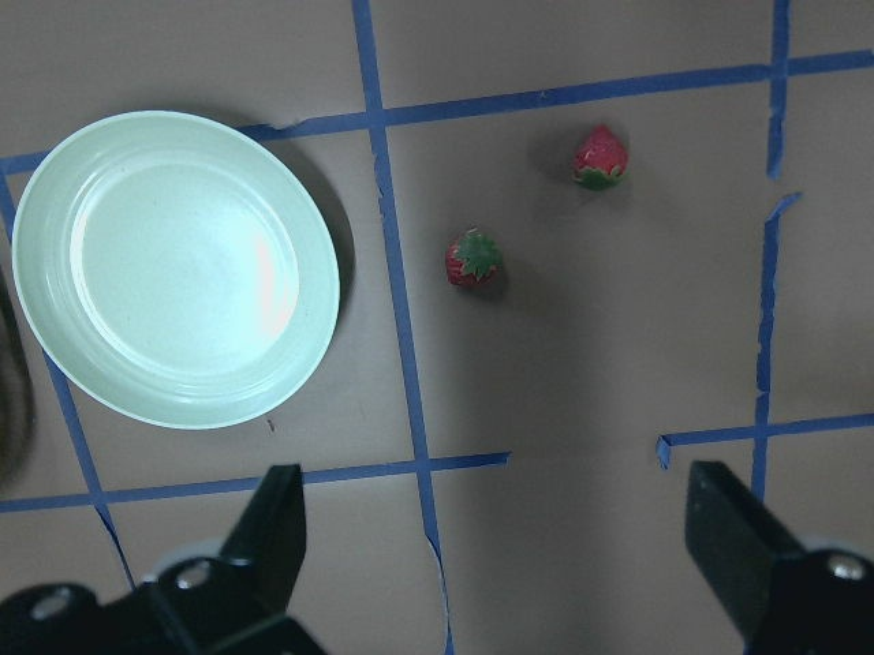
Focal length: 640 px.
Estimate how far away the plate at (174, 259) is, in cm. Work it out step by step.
True size ≈ 19.4 cm
Edge pixels: (14, 270), (336, 270)
Size in pixels = 336 - 14 = 322 px
Depth = focal length * true size / size in pixels = 640 * 19.4 / 322 = 38.6 cm
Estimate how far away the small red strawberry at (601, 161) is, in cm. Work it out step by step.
True size ≈ 3.2 cm
Edge pixels: (582, 186), (619, 141)
Size in pixels = sqrt((619 - 582)^2 + (186 - 141)^2) = 58 px
Depth = focal length * true size / size in pixels = 640 * 3.2 / 58 = 35.3 cm
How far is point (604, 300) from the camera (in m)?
0.415
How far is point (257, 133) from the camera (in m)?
0.380
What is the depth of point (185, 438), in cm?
44.6
